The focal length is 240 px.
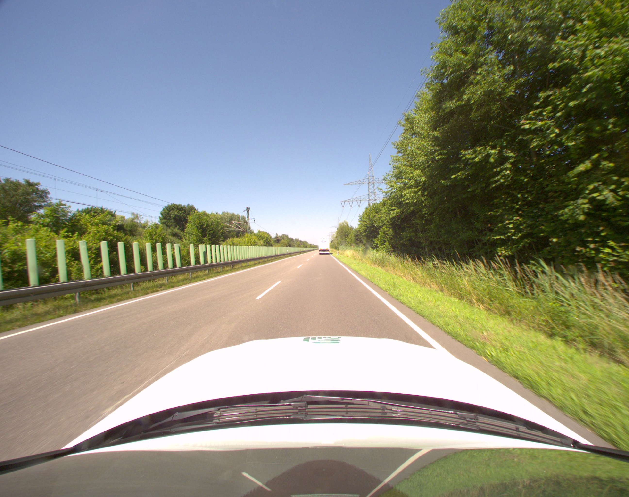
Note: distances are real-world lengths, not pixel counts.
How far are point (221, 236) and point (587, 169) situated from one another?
23.7m

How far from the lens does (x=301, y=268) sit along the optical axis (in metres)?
17.8

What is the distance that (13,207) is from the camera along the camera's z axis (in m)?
31.1

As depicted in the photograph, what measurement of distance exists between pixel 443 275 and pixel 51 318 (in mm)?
11365

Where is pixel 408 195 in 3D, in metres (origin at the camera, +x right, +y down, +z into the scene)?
(4.28, -2.42, 11.27)

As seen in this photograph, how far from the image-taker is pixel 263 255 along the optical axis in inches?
1156

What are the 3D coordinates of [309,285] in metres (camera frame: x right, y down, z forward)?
(-0.40, 1.55, 9.60)

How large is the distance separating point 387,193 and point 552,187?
1164 cm

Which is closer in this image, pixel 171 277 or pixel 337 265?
pixel 171 277

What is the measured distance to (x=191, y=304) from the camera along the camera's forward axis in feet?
22.2

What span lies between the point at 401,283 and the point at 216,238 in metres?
18.6

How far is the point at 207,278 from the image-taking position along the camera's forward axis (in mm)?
13215

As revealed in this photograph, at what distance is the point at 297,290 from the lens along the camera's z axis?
28.0 feet

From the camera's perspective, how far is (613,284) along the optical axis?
4.91 meters

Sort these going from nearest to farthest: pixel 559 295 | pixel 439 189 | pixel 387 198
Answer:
pixel 559 295, pixel 439 189, pixel 387 198

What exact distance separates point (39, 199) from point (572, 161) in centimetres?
5176

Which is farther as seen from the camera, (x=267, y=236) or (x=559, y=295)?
(x=267, y=236)

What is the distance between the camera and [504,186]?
8.01 meters

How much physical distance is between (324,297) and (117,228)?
12323 millimetres

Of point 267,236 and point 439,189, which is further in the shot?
point 267,236

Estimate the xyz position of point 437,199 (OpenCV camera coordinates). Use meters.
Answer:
(5.37, -2.14, 10.65)

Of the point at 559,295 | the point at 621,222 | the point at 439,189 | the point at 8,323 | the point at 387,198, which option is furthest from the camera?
the point at 387,198

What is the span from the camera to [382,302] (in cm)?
660
